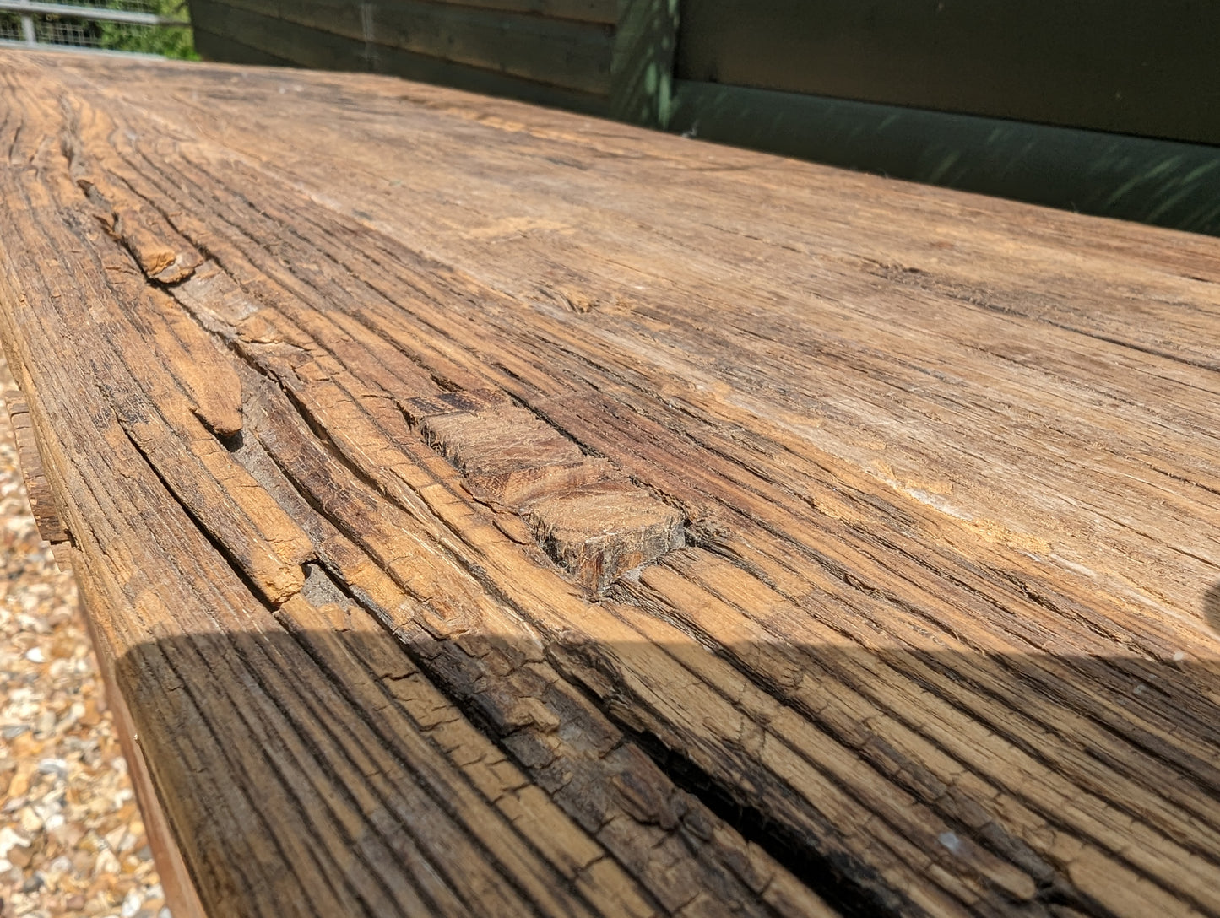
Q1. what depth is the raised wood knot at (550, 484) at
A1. Measured from the camera, the raised wood knot at (550, 484) is 0.268 metres away.

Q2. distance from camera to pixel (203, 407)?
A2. Seen from the camera, pixel (203, 407) lies at a depth of 0.298 metres.

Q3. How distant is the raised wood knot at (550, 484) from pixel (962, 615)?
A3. The estimated distance from the raised wood knot at (550, 484) to pixel (962, 615) is 0.092 metres.

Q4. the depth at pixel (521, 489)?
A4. Pixel (521, 489) sits 0.266 metres from the camera.

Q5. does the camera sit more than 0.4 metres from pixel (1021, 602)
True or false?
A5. False.

